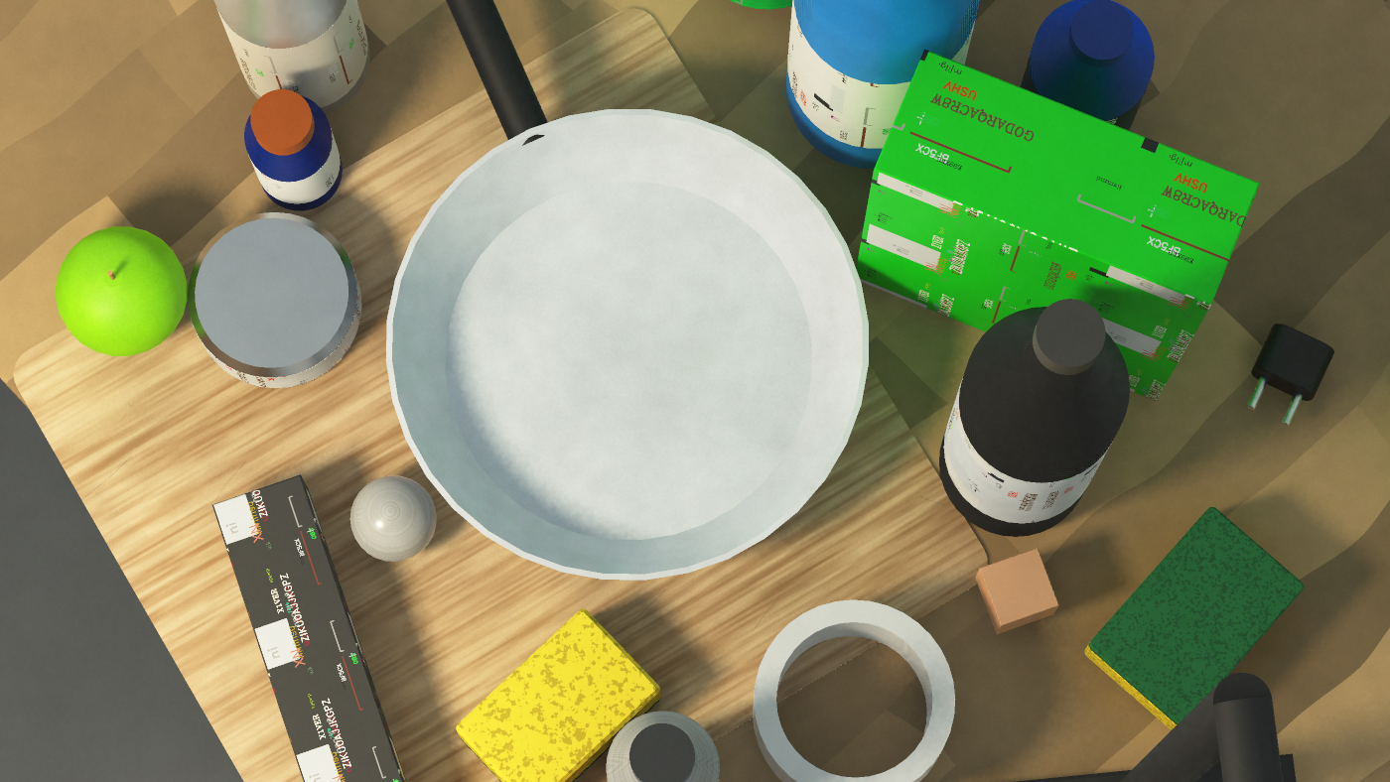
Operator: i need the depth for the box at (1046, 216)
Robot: Maybe 1.79 meters.
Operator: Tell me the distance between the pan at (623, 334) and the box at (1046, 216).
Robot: It's about 0.29 meters.
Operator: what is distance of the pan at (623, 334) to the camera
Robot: I'd estimate 1.99 meters.
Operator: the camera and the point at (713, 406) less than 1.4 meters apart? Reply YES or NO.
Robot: NO
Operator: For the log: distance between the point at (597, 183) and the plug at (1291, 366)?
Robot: It's about 0.36 meters.
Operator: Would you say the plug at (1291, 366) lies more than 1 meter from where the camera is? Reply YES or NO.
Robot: YES
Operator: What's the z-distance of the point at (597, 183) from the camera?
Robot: The point at (597, 183) sits about 2.01 meters away.
